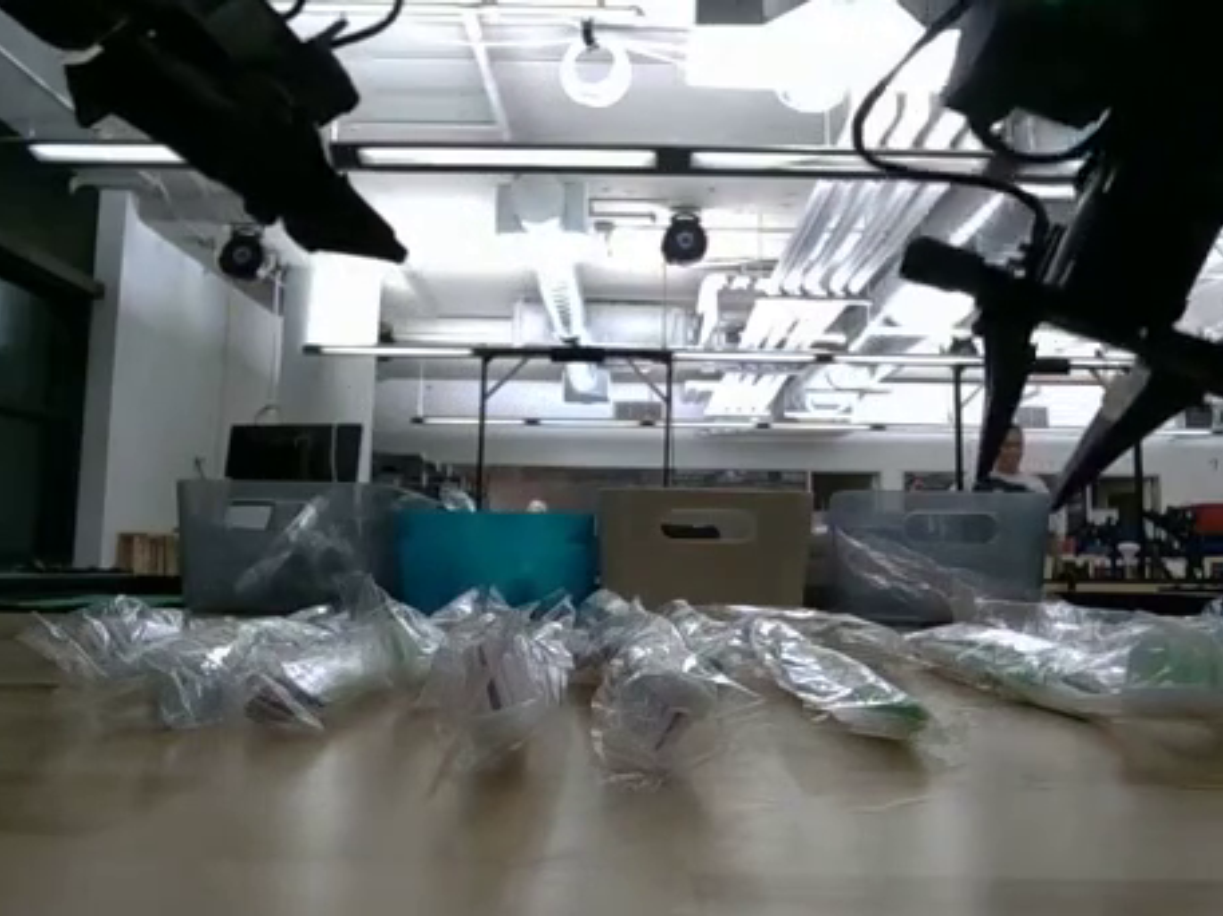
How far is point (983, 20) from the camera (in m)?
0.359
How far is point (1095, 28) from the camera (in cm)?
34.1
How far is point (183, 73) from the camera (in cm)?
55.1
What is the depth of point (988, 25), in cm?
34.7
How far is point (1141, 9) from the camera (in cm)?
34.2
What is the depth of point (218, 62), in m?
0.590
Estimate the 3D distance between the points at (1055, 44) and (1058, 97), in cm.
2.1
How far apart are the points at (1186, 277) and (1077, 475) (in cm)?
9.4
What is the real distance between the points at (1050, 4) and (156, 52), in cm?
51.7
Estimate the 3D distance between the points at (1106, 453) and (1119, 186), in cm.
11.4
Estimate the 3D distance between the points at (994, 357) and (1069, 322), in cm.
4.2
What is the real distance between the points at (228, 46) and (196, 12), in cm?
3.2
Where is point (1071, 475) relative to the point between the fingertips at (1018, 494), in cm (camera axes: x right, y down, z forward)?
1.7, -0.9, -1.7
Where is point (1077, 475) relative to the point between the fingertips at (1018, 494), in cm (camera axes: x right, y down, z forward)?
1.7, -0.9, -2.1
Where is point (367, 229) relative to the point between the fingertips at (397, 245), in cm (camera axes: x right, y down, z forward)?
-1.1, -0.2, -3.0
